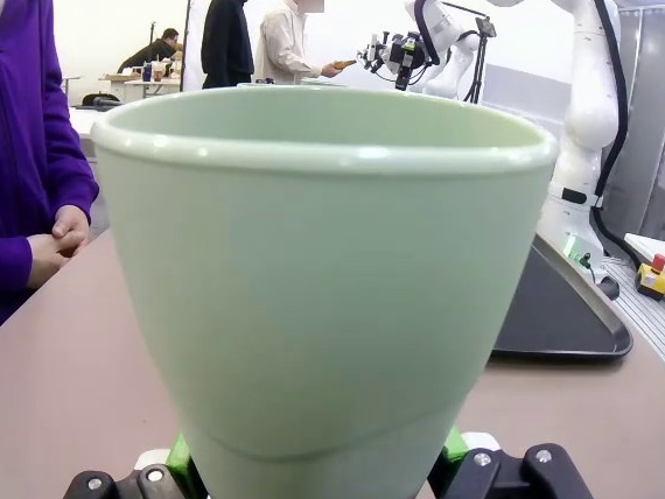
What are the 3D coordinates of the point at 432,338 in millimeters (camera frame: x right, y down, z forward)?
(16, 14, 65)

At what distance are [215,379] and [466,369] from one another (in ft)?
0.149

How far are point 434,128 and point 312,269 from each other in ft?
0.223

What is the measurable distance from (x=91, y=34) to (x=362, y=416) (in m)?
4.081

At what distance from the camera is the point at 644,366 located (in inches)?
12.55

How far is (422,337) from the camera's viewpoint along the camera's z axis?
0.064m

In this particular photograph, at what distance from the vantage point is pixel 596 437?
23.3cm

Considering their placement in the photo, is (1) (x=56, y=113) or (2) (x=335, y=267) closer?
(2) (x=335, y=267)

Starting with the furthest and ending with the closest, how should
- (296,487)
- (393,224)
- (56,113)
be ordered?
1. (56,113)
2. (296,487)
3. (393,224)

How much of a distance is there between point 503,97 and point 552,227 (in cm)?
153.1

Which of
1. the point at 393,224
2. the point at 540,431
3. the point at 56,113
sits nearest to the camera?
the point at 393,224

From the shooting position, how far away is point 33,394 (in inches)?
7.88

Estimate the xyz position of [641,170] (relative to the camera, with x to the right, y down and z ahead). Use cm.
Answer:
(218.2, -57.7, 240.3)

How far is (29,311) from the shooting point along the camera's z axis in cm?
27.5

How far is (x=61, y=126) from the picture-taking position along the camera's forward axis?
1.789 ft

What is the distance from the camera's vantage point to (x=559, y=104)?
1929mm

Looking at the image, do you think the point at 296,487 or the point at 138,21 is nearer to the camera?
the point at 296,487

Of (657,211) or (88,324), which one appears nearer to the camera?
(88,324)

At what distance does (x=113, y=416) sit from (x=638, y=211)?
317.0 centimetres

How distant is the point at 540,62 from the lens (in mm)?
2500

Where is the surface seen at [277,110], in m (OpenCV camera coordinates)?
(-0.015, -0.039, 0.113)

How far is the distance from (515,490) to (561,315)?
35.3 cm

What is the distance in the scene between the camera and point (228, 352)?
0.063 m
